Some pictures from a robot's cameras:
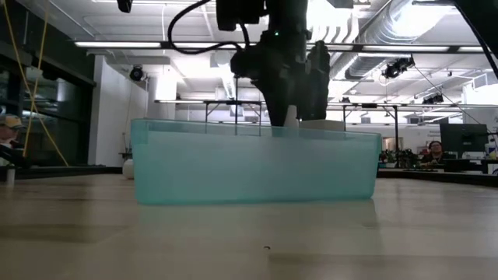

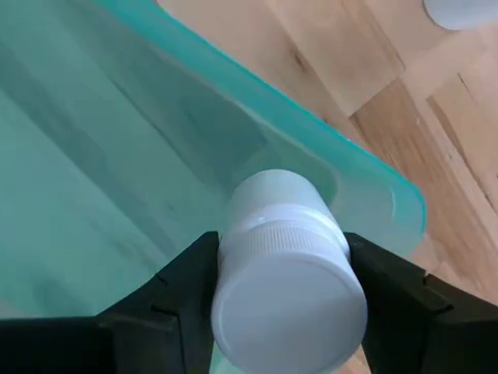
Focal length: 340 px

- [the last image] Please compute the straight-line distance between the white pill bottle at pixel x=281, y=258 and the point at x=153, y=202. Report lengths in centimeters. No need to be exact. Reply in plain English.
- As the crow flies, the white pill bottle at pixel x=281, y=258 to the point at x=153, y=202 is 13 centimetres.
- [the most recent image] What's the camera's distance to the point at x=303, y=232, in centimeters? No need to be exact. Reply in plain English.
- Seen from the camera, the point at x=303, y=232 lies at a depth of 8 centimetres.
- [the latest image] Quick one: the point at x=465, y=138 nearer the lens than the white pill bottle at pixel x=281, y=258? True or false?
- false
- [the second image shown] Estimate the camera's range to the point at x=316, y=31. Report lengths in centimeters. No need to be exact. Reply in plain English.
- In camera coordinates, the point at x=316, y=31 has a depth of 18 centimetres.
